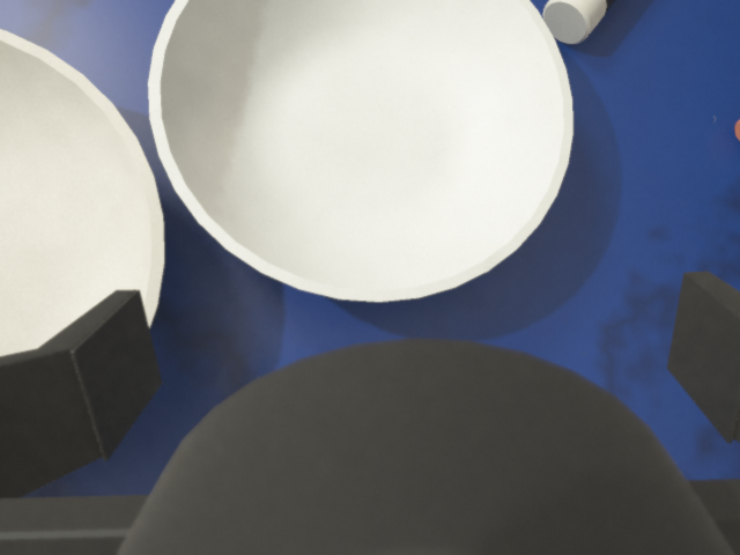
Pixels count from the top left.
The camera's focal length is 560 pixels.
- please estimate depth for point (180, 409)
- 17 cm
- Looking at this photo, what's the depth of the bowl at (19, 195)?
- 17 cm
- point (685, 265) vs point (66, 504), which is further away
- Point (685, 265)
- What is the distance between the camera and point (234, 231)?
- 15 cm
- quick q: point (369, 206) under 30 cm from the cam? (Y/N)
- Y
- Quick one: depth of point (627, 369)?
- 18 cm
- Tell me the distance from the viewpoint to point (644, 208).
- 19 cm
